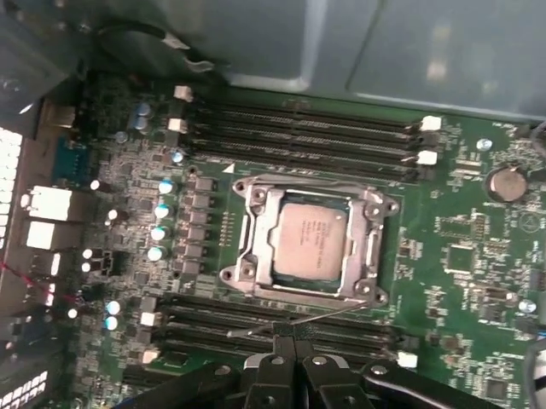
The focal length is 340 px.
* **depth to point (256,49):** 18.1 cm
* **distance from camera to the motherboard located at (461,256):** 20.7 cm
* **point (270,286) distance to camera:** 20.8 cm
